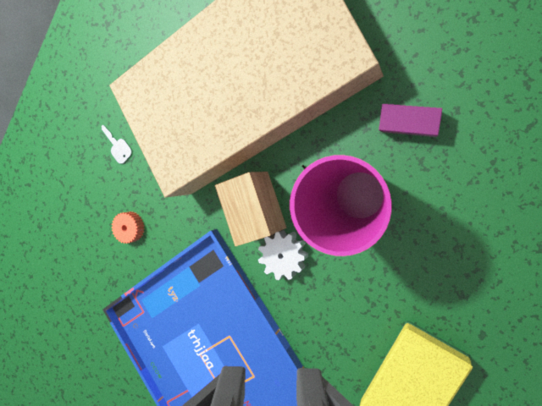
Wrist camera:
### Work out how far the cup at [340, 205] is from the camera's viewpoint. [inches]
About 15.3 inches.

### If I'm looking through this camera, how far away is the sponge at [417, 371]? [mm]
357 millimeters.

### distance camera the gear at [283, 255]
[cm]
39.9 centimeters.

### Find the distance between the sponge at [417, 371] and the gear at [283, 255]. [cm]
approx 15.7 centimeters

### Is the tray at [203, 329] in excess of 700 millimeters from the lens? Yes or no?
no

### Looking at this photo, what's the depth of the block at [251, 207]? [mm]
Looks like 371 millimeters.

